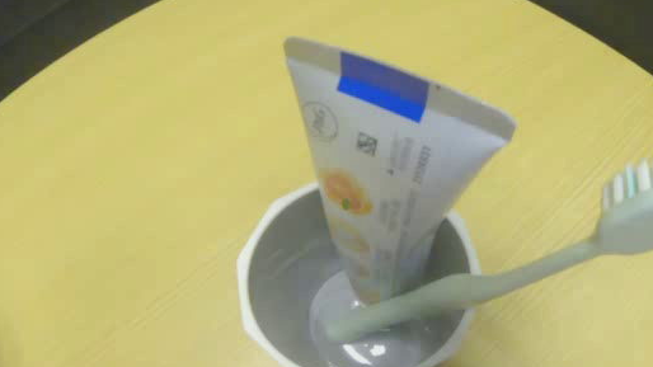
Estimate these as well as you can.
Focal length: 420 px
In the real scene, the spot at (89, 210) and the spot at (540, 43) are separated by 39.5 centimeters, point to point.
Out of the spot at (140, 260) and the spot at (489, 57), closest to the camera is the spot at (140, 260).
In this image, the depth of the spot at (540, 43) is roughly 31.9 centimeters.
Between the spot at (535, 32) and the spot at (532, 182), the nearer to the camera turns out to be the spot at (532, 182).
